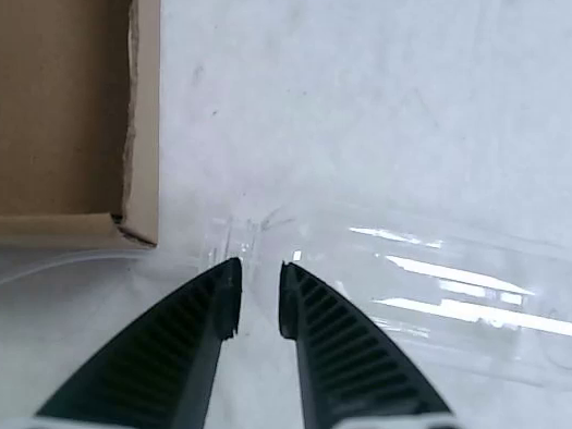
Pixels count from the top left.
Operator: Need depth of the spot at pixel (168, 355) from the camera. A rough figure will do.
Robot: 10 cm
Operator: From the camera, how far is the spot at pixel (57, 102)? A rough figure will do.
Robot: 19 cm
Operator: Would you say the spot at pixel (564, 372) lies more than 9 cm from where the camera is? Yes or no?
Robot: Yes
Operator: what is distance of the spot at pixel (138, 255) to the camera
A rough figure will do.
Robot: 18 cm
